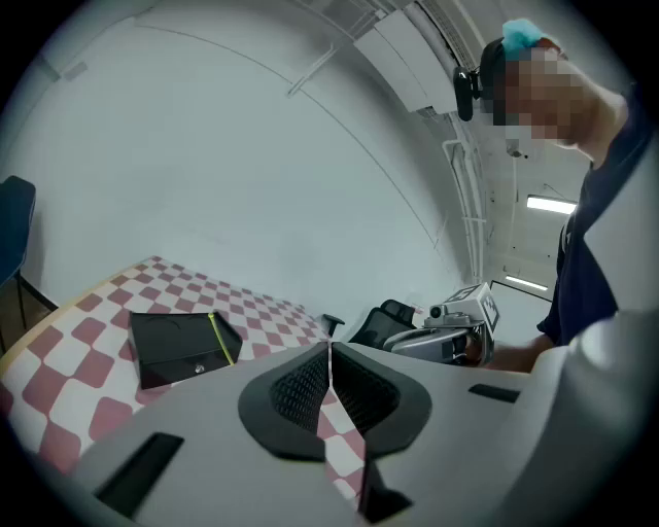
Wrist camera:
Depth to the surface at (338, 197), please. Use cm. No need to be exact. 107 centimeters
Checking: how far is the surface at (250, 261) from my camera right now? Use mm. 866 millimeters
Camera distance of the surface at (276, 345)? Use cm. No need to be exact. 50 centimeters
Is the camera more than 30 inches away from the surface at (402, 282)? yes
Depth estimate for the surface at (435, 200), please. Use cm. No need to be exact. 180 centimeters
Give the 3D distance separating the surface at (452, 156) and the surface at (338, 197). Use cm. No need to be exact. 141 centimeters
